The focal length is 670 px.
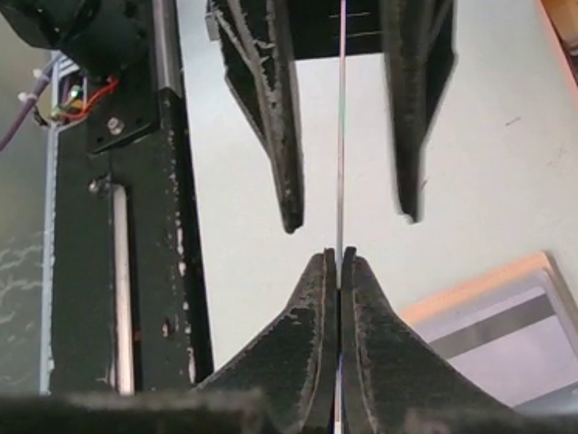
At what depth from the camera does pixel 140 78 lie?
1.951 ft

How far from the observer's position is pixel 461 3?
0.48 meters

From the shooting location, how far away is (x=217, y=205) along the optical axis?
1.663ft

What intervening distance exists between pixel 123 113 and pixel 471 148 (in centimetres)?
30.7

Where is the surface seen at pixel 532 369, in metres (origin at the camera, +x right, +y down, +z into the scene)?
(0.129, 0.081, 0.346)

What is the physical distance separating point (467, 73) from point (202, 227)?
0.22 metres

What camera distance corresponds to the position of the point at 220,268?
1.580 feet

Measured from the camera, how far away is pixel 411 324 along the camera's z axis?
0.39 metres

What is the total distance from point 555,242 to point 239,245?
0.22 m

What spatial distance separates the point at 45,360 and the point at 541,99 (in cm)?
39.9

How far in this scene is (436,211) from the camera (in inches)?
16.59

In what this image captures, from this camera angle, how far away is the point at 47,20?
0.53 m

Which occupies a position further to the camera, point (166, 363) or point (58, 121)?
point (58, 121)

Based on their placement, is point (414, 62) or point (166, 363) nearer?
point (414, 62)

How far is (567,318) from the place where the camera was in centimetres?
34.7

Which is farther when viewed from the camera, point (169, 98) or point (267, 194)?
point (169, 98)

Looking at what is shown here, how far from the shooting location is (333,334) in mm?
98

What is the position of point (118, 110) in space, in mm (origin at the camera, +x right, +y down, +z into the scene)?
(-146, -92, 590)

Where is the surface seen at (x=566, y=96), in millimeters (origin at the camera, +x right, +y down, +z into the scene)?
(178, -77, 411)

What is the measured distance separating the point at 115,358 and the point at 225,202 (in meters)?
0.14

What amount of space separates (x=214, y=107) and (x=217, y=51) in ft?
0.19

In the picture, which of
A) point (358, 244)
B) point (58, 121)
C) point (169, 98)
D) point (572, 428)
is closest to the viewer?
point (572, 428)

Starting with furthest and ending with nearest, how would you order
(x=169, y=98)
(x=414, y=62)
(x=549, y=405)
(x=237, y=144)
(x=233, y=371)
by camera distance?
1. (x=169, y=98)
2. (x=237, y=144)
3. (x=549, y=405)
4. (x=414, y=62)
5. (x=233, y=371)
